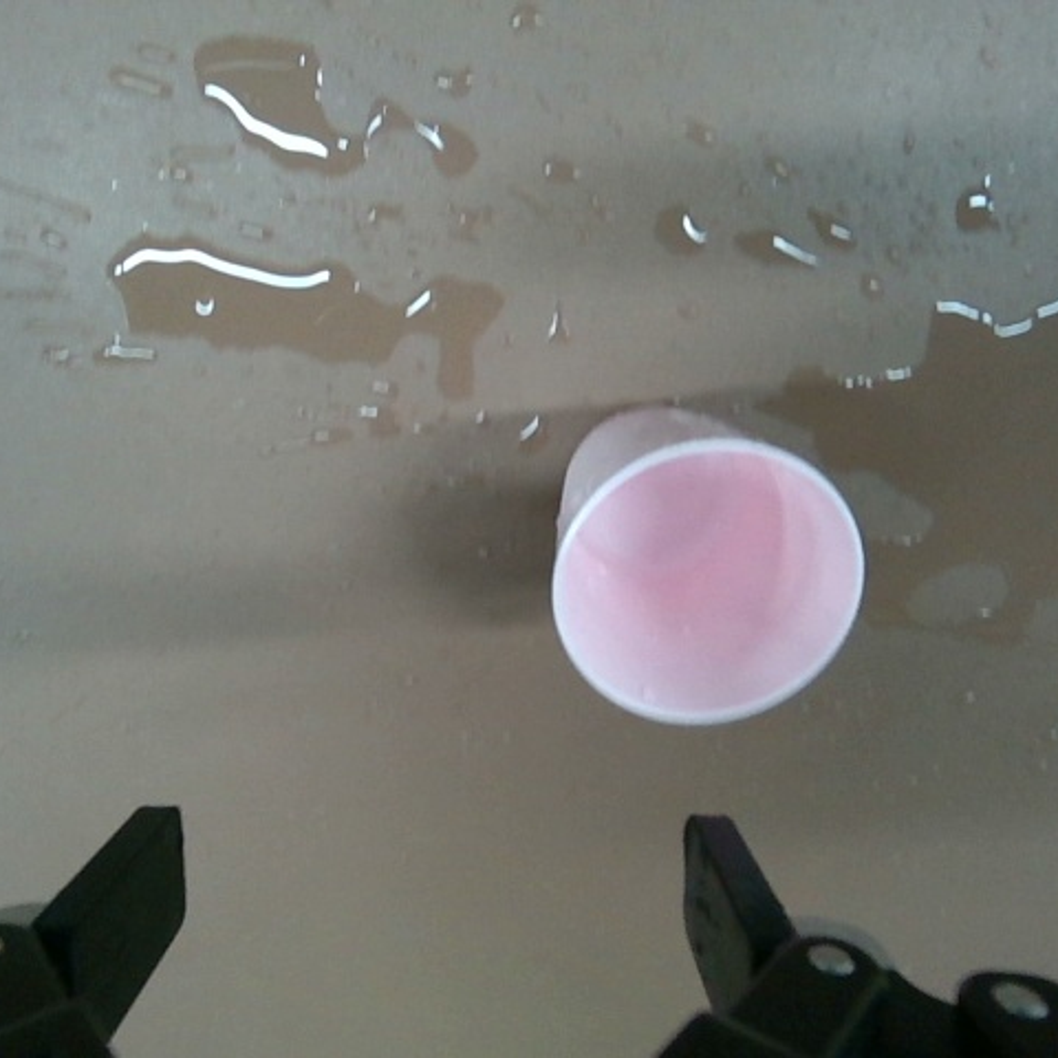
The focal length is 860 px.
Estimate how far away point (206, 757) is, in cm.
33.0
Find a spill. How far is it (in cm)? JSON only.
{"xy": [314, 309], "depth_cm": 26.8}
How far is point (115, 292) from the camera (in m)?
0.266
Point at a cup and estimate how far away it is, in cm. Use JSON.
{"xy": [710, 556], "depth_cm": 28.3}
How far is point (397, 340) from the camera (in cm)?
27.2
